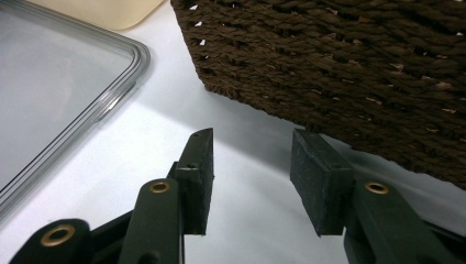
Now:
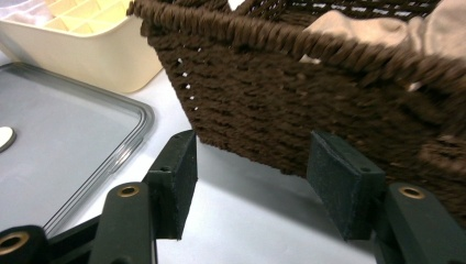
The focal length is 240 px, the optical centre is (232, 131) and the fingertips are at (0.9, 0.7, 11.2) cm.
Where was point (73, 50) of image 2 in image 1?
out of view
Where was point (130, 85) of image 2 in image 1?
[123, 20]
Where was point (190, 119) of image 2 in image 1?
[197, 67]
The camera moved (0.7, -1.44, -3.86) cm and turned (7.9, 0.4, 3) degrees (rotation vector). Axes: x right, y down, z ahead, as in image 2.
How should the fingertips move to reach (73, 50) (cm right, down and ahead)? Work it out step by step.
Same point in image 1: out of view, so can't triangulate
Estimated depth ≈ 24.2 cm
Right of the camera ≈ -16.3 cm
Down from the camera ≈ -8.4 cm
Offset = (right, down, depth) − fingertips = (-16.3, -8.4, 24.2) − (0.9, 0.7, 11.2) = (-17.2, -9.1, 13.0) cm
Would closing now pinch that exact spot? no
